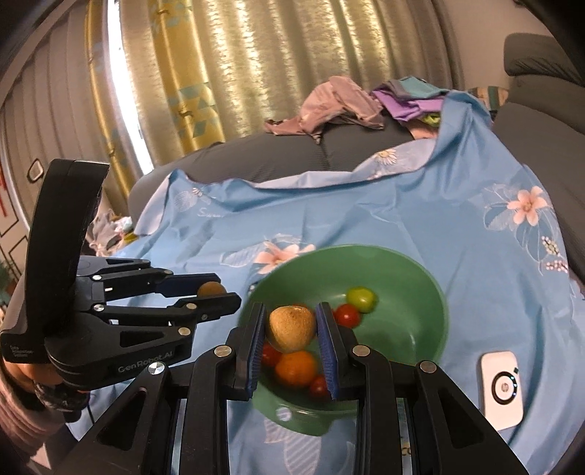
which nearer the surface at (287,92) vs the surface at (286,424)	The surface at (286,424).
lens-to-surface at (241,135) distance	38.2 inches.
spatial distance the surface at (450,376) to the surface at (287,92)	44.2 inches.
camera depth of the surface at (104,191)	37.8 inches.
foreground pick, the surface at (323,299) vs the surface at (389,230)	The surface at (323,299).
